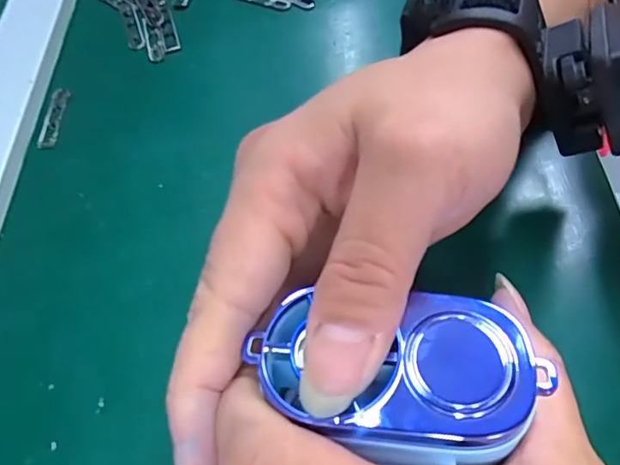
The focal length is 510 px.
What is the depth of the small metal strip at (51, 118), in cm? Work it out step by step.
Endpoints: (62, 87), (43, 149)
Physical size: about 3.6 cm
Size in the image = sqrt((62 - 43)^2 + (149 - 87)^2) = 65 px
Depth = focal length * physical size / size in the image = 510 * 3.6 / 65 = 28.2 cm
